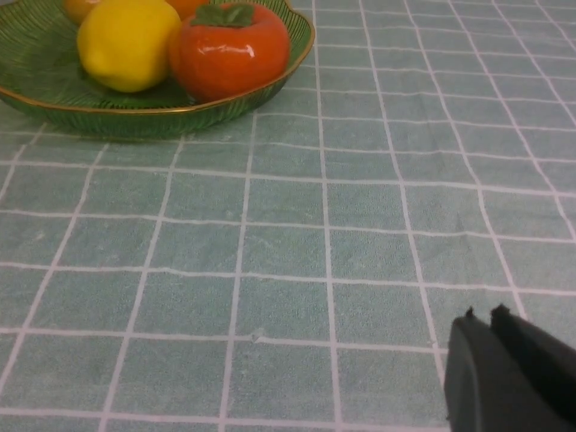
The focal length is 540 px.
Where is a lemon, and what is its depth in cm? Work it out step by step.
Pixel: (128, 27)
Opposite edges: (77, 46), (167, 46)
Apparent span = 167 − 77 = 90 px
Actual span ≈ 6.0 cm
Distance from the camera = focal length × actual span / apparent span = 540 × 6.0 / 90 = 36.0 cm
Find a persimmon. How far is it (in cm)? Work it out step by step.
Pixel: (229, 42)
Opposite edges: (170, 62), (287, 34)
Apparent span = √((287 − 170)² + (62 − 34)²) = 120 px
Actual span ≈ 8.5 cm
Distance from the camera = focal length × actual span / apparent span = 540 × 8.5 / 120 = 38.2 cm
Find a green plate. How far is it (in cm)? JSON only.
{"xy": [24, 65], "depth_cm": 41.7}
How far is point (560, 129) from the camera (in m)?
0.405
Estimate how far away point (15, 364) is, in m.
0.242
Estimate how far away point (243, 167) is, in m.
0.353
